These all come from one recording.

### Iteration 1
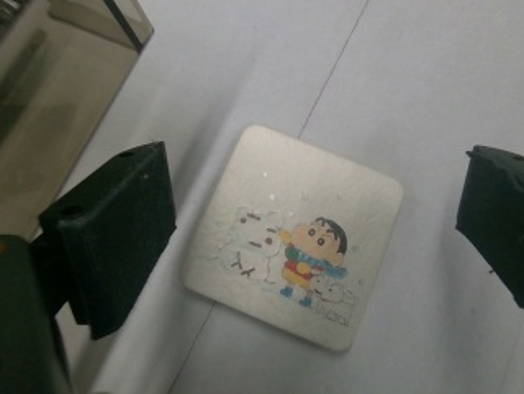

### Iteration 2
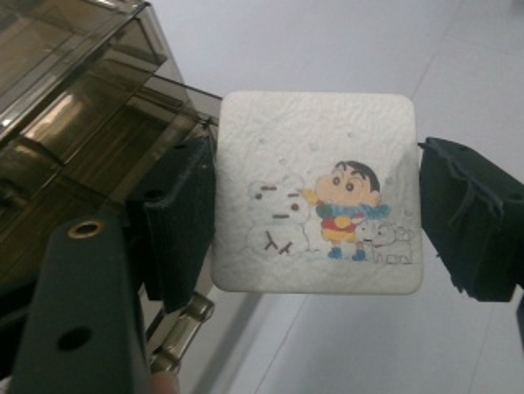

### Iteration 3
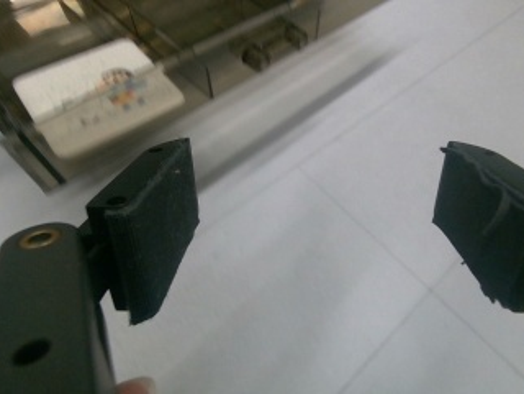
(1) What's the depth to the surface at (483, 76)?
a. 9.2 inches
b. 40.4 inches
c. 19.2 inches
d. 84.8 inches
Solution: a.
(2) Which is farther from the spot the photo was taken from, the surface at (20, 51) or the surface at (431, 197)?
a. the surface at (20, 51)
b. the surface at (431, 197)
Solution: a.
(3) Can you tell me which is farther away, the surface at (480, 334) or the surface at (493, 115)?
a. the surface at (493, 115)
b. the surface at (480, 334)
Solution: a.
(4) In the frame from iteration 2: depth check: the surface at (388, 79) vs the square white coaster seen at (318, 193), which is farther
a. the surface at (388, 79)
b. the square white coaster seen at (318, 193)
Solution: a.
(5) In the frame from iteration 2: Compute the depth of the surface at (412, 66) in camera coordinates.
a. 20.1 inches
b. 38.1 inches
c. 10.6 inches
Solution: c.
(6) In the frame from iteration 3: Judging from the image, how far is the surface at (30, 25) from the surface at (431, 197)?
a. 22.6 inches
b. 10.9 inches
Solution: b.
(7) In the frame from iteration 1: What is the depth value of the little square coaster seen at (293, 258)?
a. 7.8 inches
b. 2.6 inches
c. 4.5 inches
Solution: c.
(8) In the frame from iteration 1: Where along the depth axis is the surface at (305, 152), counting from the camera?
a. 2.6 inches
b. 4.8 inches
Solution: b.
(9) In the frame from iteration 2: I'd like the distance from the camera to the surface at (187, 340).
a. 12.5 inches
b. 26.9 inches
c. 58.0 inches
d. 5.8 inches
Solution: d.
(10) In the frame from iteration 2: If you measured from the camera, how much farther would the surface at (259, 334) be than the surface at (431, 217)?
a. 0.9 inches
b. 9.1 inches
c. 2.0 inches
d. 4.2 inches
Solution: d.
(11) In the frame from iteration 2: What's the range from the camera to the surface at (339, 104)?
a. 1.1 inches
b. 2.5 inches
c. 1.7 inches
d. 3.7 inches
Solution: d.
